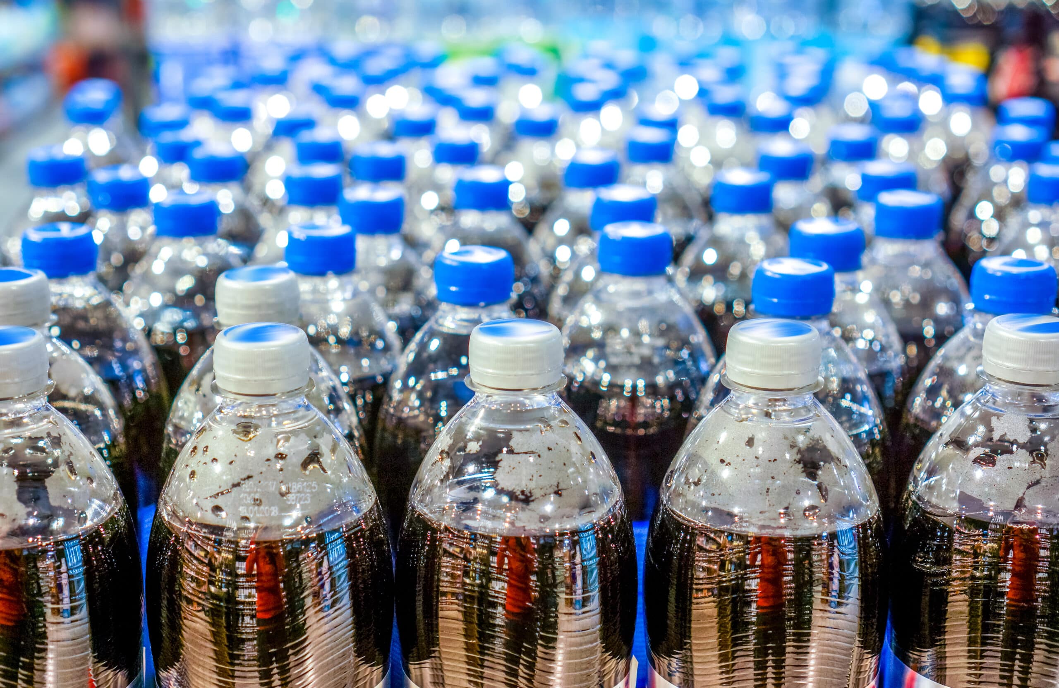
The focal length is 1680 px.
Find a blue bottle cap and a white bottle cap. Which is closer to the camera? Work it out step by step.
Blue bottle cap: at (473, 275), depth ≈ 61.7 cm
White bottle cap: at (773, 354), depth ≈ 52.9 cm
Compare the depths: 52.9 < 61.7
Closer: white bottle cap
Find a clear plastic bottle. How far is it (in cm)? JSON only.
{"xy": [636, 360], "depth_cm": 69.3}
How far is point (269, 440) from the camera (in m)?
0.532
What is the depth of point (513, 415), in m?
0.549
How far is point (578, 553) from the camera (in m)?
0.536
